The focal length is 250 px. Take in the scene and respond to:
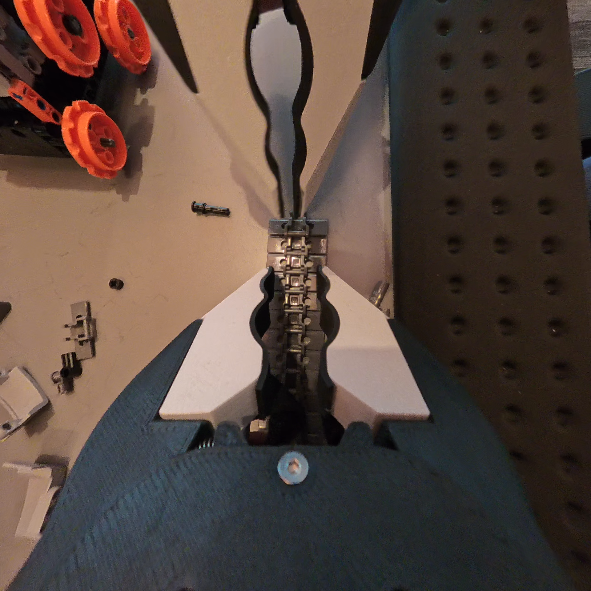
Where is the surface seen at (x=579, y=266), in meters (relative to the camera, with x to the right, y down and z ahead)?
(0.146, -0.015, 0.128)

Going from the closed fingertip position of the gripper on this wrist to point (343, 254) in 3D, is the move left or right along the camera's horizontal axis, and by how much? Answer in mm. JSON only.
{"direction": "right", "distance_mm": 31}

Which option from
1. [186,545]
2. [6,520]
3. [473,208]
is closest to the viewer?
[186,545]

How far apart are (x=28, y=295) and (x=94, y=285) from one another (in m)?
0.05

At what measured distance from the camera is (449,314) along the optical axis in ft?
0.43

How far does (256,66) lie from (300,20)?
12.6cm

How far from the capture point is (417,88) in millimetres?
146

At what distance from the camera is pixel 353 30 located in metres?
0.08

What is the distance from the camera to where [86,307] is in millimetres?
167

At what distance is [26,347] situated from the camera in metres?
0.17

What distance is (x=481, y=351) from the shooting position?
0.13 meters

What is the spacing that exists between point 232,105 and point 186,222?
9.7cm

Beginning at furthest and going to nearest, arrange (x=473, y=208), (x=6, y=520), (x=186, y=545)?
(x=6, y=520), (x=473, y=208), (x=186, y=545)

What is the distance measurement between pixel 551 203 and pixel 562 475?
0.447 ft

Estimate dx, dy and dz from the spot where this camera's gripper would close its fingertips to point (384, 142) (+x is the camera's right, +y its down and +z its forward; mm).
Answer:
(58, -85, 12)

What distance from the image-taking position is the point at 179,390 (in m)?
0.07

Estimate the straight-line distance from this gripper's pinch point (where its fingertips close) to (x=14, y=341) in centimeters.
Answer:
20.2

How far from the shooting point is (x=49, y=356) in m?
0.17

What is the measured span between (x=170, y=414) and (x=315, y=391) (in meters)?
0.10

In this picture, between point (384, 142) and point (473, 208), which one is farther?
point (384, 142)

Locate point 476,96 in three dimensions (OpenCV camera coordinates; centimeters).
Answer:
(10.3, -11.3, 14.0)

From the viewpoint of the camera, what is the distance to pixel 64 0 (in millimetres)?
125

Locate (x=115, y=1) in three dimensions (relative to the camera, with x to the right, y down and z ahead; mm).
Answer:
(-107, -175, 148)

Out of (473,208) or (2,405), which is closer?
(473,208)

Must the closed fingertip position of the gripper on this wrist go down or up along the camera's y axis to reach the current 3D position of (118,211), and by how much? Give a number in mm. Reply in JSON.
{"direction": "up", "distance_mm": 44}

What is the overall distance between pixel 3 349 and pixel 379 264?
0.26 m

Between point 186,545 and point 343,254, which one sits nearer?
point 186,545
